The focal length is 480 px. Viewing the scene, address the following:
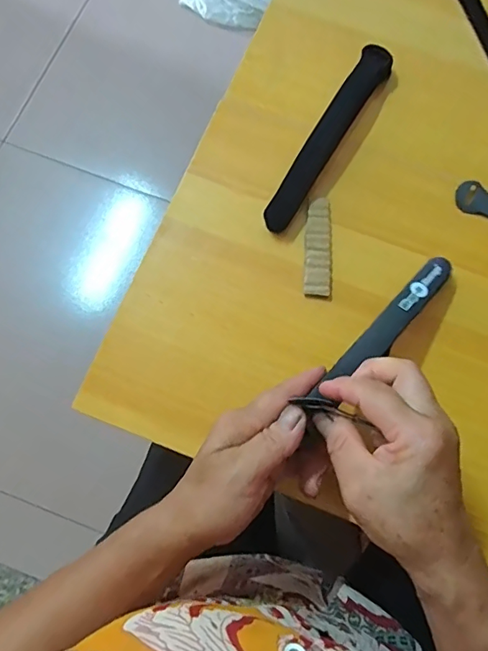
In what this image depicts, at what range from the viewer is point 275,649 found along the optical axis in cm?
23.5

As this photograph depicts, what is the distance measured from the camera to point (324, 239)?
15.70 inches

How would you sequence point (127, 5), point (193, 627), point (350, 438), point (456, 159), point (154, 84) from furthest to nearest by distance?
point (154, 84) → point (127, 5) → point (456, 159) → point (350, 438) → point (193, 627)

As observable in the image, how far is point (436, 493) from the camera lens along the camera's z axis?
0.24 meters

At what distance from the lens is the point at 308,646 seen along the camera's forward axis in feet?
0.79

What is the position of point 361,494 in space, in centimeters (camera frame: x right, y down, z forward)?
(6.3, 9.0, 25.5)

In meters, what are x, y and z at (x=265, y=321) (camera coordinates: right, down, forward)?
(0.017, -0.003, 0.387)

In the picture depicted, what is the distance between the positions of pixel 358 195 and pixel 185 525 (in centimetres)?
29.5

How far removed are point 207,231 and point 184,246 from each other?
2.4 cm

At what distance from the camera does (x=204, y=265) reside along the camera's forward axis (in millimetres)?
404

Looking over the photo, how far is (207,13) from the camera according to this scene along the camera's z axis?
112.5 cm

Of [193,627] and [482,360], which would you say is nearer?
[193,627]

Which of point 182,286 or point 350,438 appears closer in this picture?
point 350,438

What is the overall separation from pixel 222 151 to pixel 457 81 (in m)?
0.23

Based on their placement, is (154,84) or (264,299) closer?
(264,299)

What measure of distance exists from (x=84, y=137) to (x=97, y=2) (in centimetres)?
32.2

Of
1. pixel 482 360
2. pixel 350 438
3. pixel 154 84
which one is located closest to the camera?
pixel 350 438

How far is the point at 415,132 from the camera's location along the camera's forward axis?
431 mm

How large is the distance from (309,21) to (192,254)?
10.15 inches

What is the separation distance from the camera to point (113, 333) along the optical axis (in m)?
0.39

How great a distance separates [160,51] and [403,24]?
3.454 feet

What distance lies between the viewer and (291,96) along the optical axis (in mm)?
448

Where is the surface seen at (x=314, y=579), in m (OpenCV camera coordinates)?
(0.054, 0.195, 0.367)
